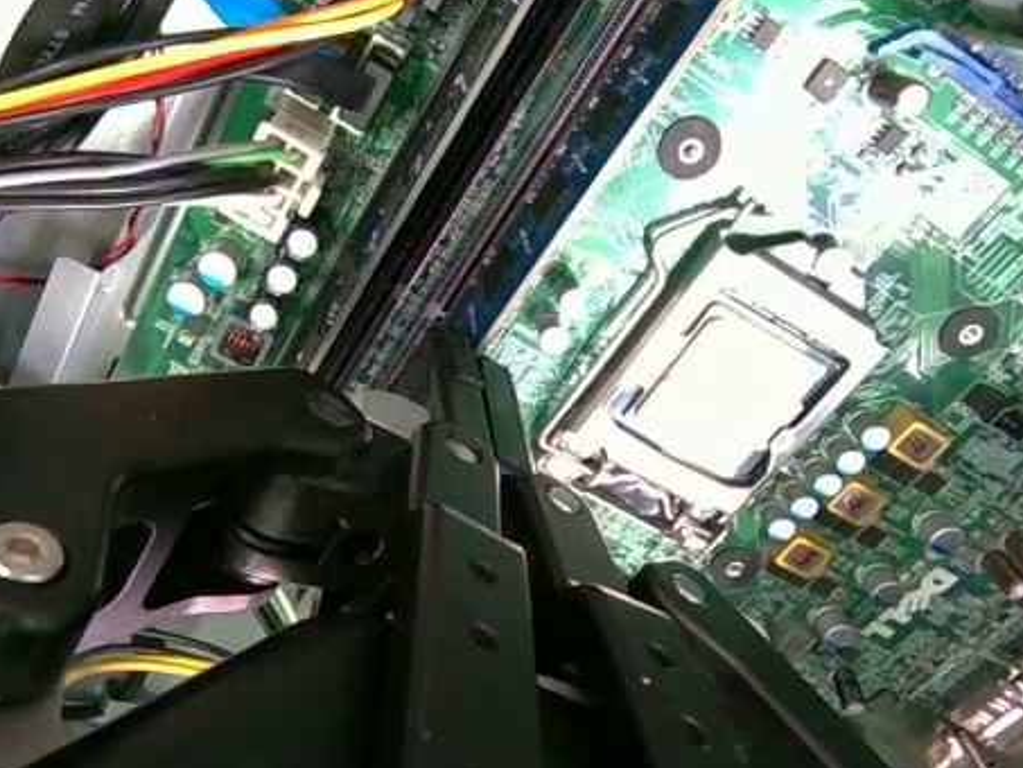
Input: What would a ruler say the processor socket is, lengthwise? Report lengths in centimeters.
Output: Approx. 7.2 cm
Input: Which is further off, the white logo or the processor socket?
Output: The white logo
